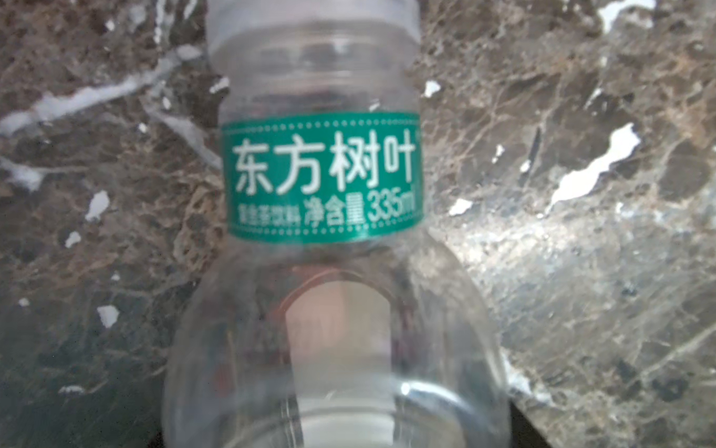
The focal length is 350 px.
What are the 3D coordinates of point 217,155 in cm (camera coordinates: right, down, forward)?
(-4.0, -1.8, 9.8)

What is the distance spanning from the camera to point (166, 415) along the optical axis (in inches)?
2.94

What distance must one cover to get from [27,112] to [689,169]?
0.636 ft

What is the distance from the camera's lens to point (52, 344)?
0.348 feet

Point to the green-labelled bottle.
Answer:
[325,182]

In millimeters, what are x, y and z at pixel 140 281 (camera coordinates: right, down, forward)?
(-64, 15, 104)

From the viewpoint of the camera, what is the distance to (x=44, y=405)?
0.110m

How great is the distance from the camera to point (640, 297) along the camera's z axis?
12.1 centimetres

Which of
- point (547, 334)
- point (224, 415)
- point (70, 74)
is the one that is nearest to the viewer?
point (224, 415)

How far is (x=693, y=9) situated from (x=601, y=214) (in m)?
0.061

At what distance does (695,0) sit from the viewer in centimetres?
10.0

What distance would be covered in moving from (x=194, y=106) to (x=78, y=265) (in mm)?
56

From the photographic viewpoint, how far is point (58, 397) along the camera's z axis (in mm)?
110

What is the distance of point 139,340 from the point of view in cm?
10.8

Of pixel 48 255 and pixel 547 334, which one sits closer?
pixel 48 255

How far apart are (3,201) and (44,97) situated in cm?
3.0

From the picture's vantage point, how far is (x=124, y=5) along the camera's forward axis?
8.6 cm
